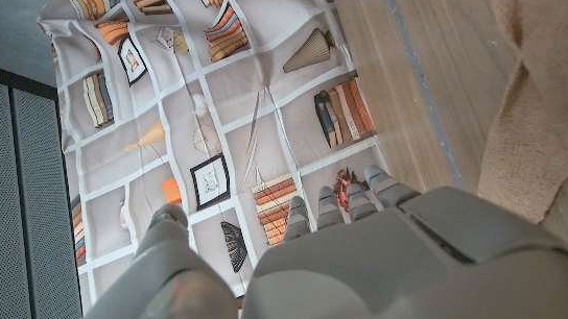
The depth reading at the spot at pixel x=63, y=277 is 45.8 in.
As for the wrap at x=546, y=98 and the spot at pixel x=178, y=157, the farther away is the spot at pixel x=178, y=157.
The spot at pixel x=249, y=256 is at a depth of 21.3 in.
